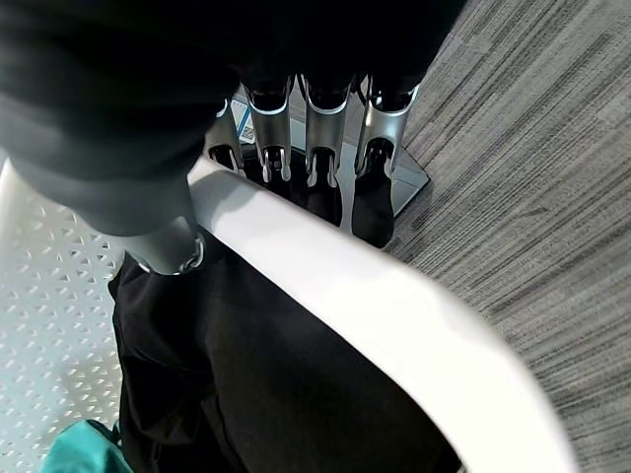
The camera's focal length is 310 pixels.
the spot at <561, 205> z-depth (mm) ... 604
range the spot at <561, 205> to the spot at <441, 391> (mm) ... 729
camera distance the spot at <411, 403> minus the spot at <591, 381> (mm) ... -459
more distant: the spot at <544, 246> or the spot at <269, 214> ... spot at <544, 246>
